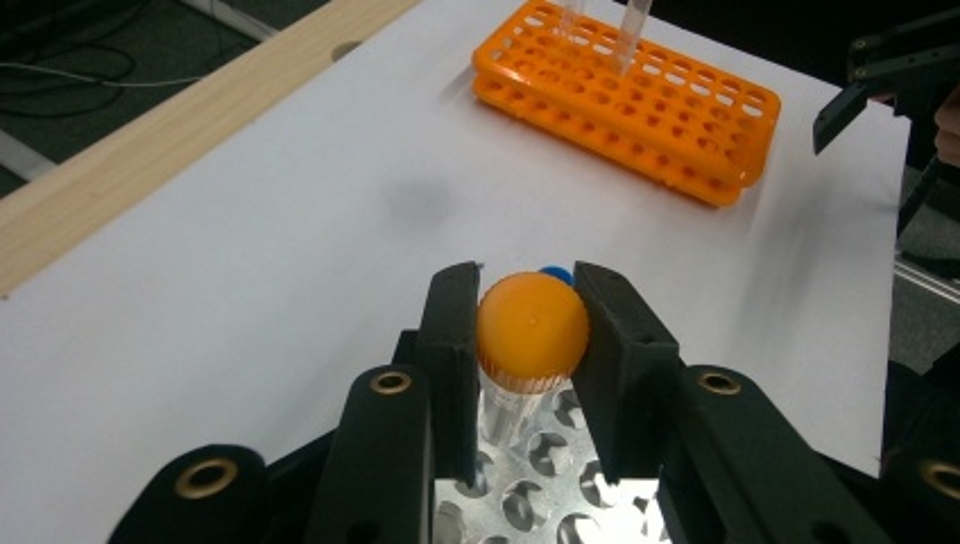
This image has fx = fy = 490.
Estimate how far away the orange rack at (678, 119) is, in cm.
38.7
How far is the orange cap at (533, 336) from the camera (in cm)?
9.0
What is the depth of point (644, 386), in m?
0.076
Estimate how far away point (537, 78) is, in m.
0.391
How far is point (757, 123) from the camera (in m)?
0.389
